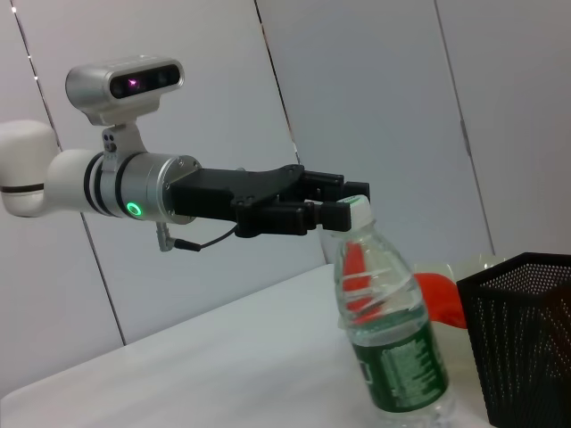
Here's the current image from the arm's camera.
- What's the spatial distance between the bottle near [393, 339] and the pen holder near [526, 331]?
a: 4 cm
b: 18 cm
c: 8 cm
- c
- Measure the straight-line distance from the spot at pixel [278, 44] to the spot at pixel [148, 387].
a: 375 cm
b: 114 cm
c: 207 cm
d: 63 cm
- d
- Checking: how far is the pen holder near [526, 331] from my camera right now?
a: 22 cm
b: 79 cm
c: 52 cm
d: 34 cm
- d
- What's the range from the camera to the spot at pixel [49, 54]?
a: 85 cm
b: 120 cm
- a
- Next, the distance between the spot at pixel [457, 209] and the spot at pixel [277, 300].
a: 63 cm
b: 34 cm
c: 117 cm
d: 18 cm
- b
- From where this photo was taken, how far away is the spot at pixel [277, 300]?
a: 53 cm
b: 91 cm
- b
